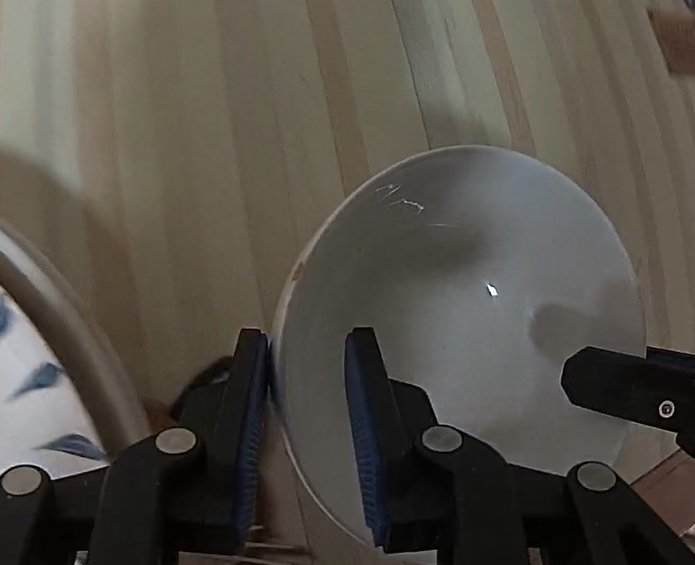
Of the point at column 630, row 153 and the point at column 230, row 284, the one in front from the camera's view is the point at column 230, row 284.
In camera coordinates, the point at column 102, row 51 has a depth of one hundred sixty millimetres.
Comparing how far the point at column 215, row 172 and the point at column 364, row 258 are from the camera, the farther is the point at column 215, row 172.
Measured from the camera, the point at column 645, row 250 is two hundred forty-two millimetres away.
The range from the camera to the point at column 492, row 63 is two hundred twelve millimetres.
The distance of the point at column 492, row 63 from the point at column 645, row 250 is about one hundred thirty millimetres.
